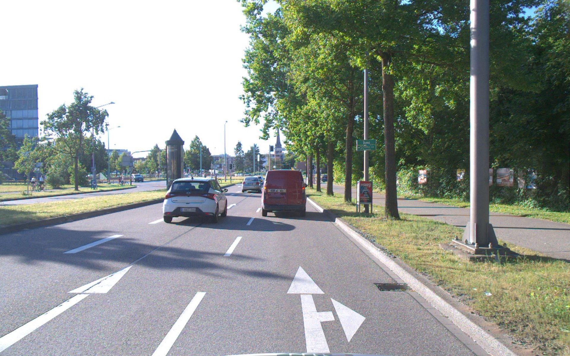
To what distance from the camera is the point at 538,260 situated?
814 cm

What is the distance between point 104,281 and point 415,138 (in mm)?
28196

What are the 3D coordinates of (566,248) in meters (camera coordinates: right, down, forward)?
(5.30, 1.34, 9.18)

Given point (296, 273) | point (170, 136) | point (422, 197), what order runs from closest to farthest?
point (296, 273), point (422, 197), point (170, 136)

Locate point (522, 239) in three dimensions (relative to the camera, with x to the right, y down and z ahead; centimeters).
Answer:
(515, 136, 1064)

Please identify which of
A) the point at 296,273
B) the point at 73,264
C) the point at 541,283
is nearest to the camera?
the point at 541,283

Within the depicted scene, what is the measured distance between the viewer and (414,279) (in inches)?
276

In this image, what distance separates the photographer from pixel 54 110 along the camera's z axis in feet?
169

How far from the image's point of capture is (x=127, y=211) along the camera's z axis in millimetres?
21128

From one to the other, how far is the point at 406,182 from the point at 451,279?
86.3ft

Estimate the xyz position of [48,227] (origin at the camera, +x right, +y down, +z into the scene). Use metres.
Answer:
(-7.11, 1.47, 14.15)

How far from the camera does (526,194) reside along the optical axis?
21713 millimetres

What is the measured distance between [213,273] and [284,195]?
10516 millimetres

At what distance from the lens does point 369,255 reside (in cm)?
944

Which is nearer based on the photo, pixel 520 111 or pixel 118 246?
pixel 118 246

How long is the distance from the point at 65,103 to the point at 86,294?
164 ft

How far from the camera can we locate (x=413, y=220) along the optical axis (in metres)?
14.1

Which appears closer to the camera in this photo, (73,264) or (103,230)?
(73,264)

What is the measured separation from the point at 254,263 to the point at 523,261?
458 cm

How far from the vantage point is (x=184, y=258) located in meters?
9.01

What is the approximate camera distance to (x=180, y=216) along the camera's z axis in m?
14.7

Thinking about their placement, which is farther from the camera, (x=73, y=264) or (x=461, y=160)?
(x=461, y=160)

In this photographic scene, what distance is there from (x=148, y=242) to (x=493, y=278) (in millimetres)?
7491
